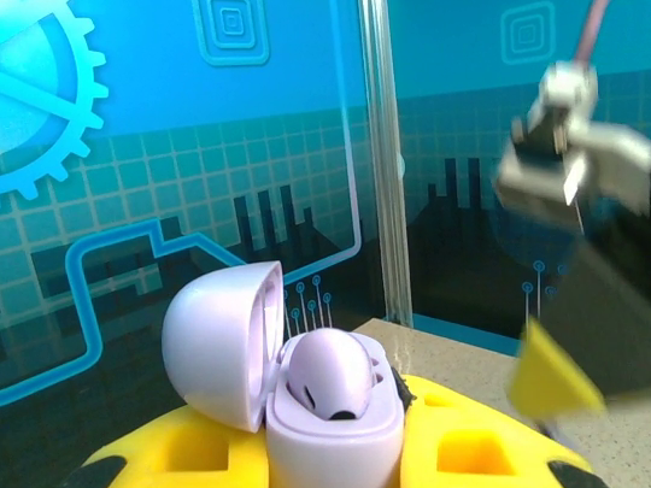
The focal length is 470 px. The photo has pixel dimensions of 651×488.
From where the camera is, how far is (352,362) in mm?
65

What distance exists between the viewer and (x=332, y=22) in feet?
2.502

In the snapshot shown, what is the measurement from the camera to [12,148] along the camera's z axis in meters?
0.482

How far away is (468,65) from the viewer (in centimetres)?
72.1

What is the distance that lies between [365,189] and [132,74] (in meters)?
0.448

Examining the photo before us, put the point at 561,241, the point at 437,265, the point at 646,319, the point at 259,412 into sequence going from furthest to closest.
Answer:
the point at 437,265
the point at 561,241
the point at 646,319
the point at 259,412

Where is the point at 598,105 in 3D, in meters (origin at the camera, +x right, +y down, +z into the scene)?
(0.361, -0.183, 0.610)

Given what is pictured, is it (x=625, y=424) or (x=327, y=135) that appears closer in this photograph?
(x=625, y=424)

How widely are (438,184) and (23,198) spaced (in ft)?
2.016

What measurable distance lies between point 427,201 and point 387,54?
10.51 inches

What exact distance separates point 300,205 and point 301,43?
0.253m

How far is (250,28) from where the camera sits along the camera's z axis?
659mm

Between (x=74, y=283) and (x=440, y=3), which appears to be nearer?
(x=74, y=283)

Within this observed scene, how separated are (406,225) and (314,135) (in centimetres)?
26.0

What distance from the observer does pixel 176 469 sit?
0.223 ft

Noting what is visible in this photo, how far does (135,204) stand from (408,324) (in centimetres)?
57.5

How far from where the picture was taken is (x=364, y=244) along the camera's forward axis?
0.881m

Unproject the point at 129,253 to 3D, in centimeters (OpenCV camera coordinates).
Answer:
(-24.1, 1.2, 57.9)

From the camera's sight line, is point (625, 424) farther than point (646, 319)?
Yes

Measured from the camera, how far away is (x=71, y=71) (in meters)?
0.512

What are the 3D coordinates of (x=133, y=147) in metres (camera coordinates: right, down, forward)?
(-0.234, -0.117, 0.567)

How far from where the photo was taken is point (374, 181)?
2.883 feet

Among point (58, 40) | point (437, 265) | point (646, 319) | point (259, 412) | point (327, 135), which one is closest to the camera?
point (259, 412)
